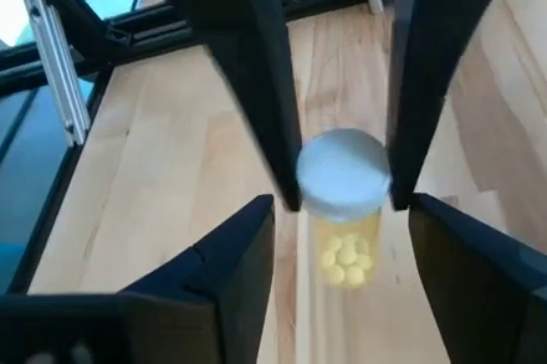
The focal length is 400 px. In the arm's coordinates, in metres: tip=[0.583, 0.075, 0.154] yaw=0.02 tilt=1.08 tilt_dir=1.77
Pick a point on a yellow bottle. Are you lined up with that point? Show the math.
Yellow bottle: at (342, 163)
Spot straight below the gripper: (349, 208)
Offset right in the image: about 0.003 m
Offset up in the image: about 0.002 m
Image right, in the arm's axes = (cos(yaw), sin(yaw)) = (cos(0.02), sin(0.02)) = (1.000, 0.020)
Image up, in the arm's axes = (-sin(yaw), cos(yaw)) = (-0.020, 1.000)
Move = offset right * image right + offset up * image up = 0.003 * (1.000, 0.020) + 0.002 * (-0.020, 1.000) = (0.003, 0.002) m
Target = tip + move = (0.583, 0.075) + (0.003, 0.002) = (0.586, 0.077) m
Distance to move = sqrt(0.003^2 + 0.002^2) = 0.004 m
Lined up (within 0.02 m)? 0.004 < 0.02, so yes
